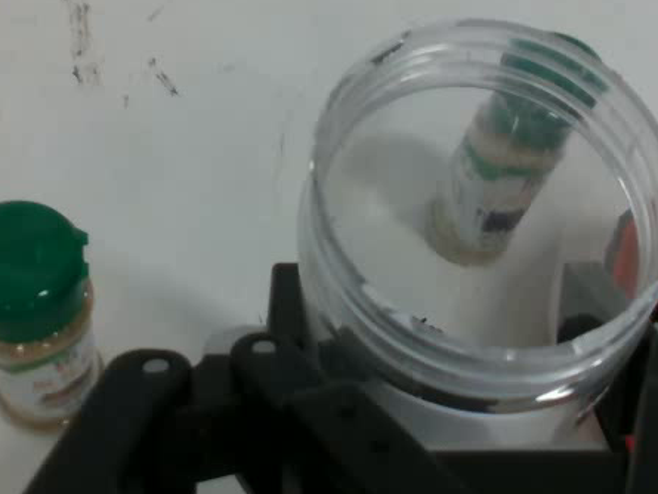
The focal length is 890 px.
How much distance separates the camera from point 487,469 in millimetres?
118

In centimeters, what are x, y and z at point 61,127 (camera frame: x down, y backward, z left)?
(-5.2, -38.7, 11.7)

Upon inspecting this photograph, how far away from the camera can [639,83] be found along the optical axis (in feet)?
1.469

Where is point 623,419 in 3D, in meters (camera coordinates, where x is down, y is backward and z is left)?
(0.029, -0.156, -0.049)

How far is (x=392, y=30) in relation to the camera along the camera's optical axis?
443mm

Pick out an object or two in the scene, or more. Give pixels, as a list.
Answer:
- jar (509, 167)

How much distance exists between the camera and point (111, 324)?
345 mm

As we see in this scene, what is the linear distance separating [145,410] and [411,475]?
1.68 inches

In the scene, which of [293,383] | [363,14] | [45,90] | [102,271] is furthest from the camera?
[363,14]

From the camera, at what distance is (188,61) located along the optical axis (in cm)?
41.5

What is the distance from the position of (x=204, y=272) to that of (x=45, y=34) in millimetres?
146

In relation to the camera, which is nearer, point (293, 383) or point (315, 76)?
point (293, 383)

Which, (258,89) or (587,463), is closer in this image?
(587,463)

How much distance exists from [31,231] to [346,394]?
154 mm

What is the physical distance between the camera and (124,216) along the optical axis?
36.9 cm

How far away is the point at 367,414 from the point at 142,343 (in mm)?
239

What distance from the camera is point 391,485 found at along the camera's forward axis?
103mm

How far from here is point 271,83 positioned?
41.6cm
